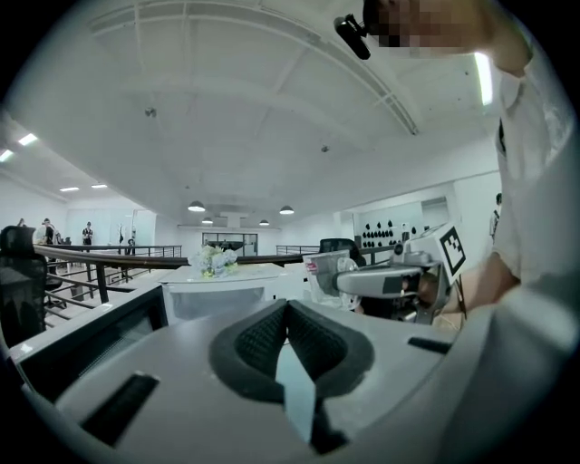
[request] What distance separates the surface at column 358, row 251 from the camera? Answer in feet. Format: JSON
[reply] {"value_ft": 3.4}
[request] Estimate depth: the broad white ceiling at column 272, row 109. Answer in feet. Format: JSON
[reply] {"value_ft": 6.8}
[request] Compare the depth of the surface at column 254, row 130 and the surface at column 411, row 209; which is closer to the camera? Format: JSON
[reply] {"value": "surface at column 254, row 130"}
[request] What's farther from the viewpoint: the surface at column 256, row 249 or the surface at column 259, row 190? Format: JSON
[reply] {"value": "surface at column 256, row 249"}
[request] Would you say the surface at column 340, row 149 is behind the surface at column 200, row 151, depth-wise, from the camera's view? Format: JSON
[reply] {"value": true}
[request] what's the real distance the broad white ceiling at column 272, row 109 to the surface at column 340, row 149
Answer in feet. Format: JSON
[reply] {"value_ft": 6.7}
